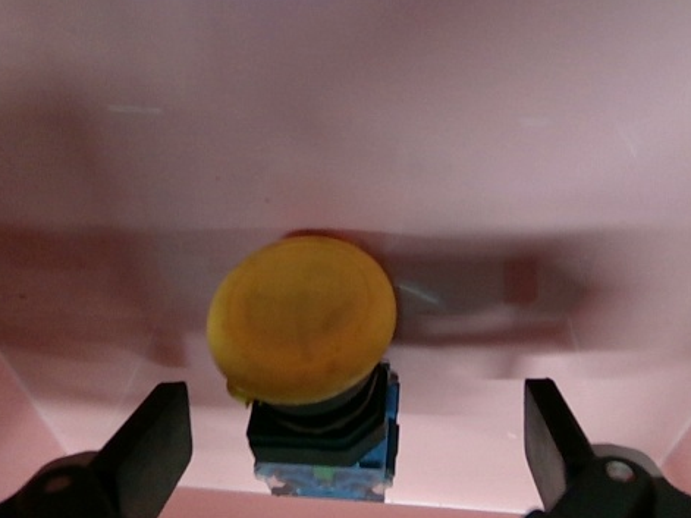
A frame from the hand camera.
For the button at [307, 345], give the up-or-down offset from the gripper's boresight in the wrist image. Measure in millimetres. Up by 32 mm
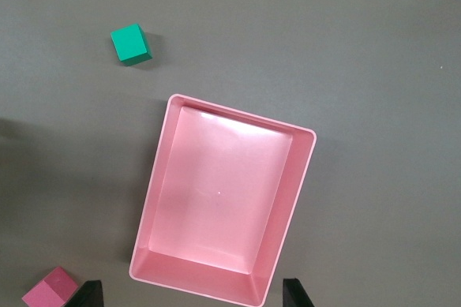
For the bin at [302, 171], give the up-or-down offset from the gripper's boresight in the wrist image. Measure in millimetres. Up by 22 mm
